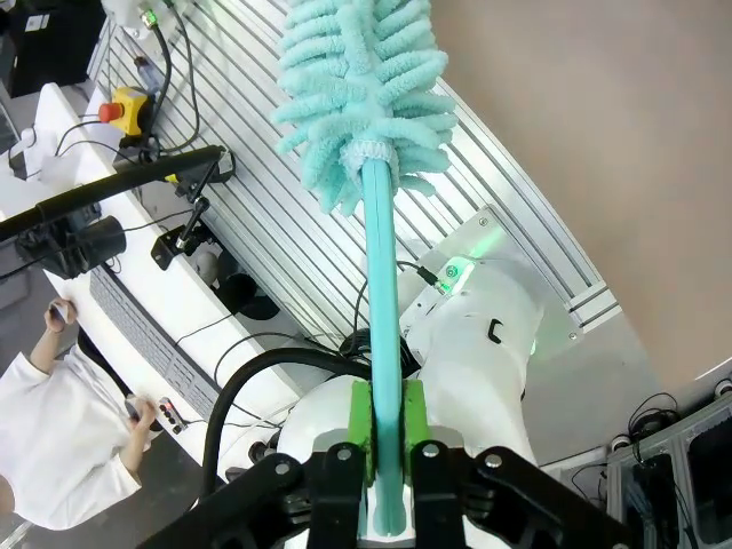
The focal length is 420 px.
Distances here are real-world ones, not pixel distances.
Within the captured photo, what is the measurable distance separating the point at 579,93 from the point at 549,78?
0.100ft

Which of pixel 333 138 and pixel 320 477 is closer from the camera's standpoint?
pixel 320 477

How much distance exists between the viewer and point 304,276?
2.271ft

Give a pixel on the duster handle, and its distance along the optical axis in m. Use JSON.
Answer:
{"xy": [382, 286], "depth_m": 0.133}

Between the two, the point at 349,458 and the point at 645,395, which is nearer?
the point at 349,458

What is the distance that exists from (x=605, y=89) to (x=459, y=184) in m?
0.25

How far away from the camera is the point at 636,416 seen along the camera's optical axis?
1.21m

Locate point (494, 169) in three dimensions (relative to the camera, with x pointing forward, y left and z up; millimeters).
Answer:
(499, -180, 148)

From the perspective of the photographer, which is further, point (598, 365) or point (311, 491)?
point (598, 365)

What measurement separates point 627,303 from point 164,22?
2.616 ft

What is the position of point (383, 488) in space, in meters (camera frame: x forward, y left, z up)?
(0.123, -0.010, -0.065)

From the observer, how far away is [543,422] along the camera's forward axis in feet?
4.65

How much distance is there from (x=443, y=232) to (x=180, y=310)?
509 mm

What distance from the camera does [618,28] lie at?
0.854ft

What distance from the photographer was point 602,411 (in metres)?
1.28

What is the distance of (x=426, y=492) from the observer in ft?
0.28

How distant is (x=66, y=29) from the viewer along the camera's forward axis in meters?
0.99

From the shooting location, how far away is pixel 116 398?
1113mm
